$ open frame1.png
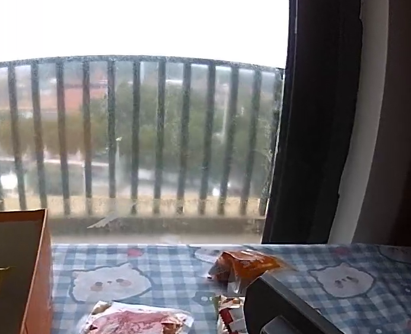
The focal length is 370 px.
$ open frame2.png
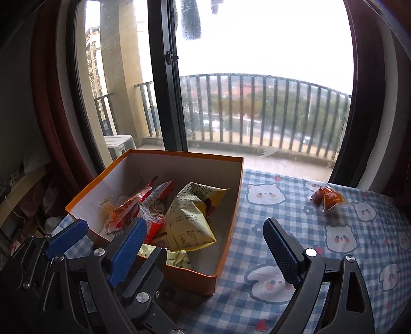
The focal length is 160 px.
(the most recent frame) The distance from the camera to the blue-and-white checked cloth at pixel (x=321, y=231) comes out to 10.6 inches.
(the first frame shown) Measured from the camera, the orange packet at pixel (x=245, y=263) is 17.4 inches away.
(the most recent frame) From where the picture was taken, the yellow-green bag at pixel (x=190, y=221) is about 8.5 inches away.
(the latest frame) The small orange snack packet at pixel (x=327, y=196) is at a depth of 11.8 inches.
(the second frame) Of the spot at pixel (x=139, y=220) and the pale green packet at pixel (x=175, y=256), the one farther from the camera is the pale green packet at pixel (x=175, y=256).
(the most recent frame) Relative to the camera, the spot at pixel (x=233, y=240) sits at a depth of 11.4 inches.
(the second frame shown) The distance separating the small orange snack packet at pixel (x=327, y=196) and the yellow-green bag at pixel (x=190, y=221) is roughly 13.0 inches.
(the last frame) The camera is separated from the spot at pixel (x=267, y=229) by 4.0 inches.
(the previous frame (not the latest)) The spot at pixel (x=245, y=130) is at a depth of 29.7 inches.
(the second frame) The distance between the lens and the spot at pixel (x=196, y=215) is 8.8 inches.
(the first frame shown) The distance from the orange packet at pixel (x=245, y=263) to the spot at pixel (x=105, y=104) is 16.1 inches.
